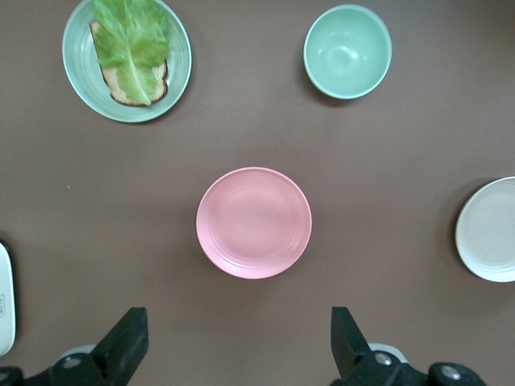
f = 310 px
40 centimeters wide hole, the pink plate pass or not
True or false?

True.

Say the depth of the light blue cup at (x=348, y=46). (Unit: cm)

50.1

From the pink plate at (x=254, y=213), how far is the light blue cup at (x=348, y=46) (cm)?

31.8

